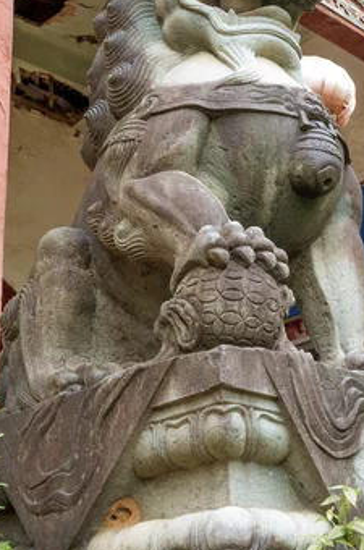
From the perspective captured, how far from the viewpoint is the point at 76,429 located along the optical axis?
171 cm

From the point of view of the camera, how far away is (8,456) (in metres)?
1.87

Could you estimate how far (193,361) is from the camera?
1.54 metres

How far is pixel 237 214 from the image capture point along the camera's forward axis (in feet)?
6.26

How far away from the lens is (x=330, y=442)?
5.20 ft

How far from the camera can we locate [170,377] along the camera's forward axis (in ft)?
5.12

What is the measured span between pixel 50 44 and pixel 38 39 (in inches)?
3.9

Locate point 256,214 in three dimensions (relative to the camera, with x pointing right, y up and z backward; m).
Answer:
(0.15, 0.12, -1.90)

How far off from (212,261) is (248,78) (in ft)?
1.64

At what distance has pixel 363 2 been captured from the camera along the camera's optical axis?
5.58 m

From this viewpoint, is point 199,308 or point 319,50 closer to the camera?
point 199,308

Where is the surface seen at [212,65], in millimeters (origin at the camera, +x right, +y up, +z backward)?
(65, 443, -2018)

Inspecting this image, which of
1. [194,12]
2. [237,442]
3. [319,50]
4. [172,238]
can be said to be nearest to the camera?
[237,442]

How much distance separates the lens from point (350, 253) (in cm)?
197

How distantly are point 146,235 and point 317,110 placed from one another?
45 cm

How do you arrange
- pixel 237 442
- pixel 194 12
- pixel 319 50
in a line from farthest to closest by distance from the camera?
pixel 319 50, pixel 194 12, pixel 237 442

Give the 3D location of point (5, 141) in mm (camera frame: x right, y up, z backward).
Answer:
(-632, 480, -3476)

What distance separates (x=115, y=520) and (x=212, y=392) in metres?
0.32

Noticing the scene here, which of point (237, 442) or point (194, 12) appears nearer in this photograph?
point (237, 442)

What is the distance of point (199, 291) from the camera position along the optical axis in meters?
1.60

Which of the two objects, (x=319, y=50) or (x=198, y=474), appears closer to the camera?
(x=198, y=474)

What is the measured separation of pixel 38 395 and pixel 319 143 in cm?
75

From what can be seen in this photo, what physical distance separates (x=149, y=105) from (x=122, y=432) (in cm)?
70
